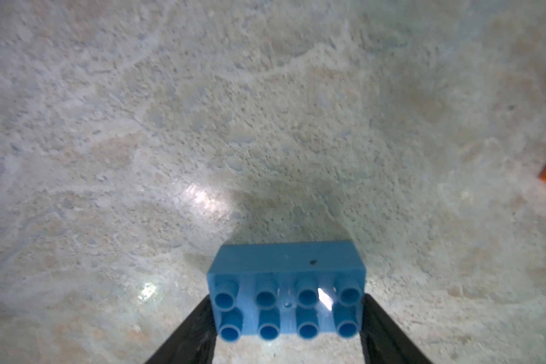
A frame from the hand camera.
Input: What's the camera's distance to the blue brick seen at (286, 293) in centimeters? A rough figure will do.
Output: 8 cm
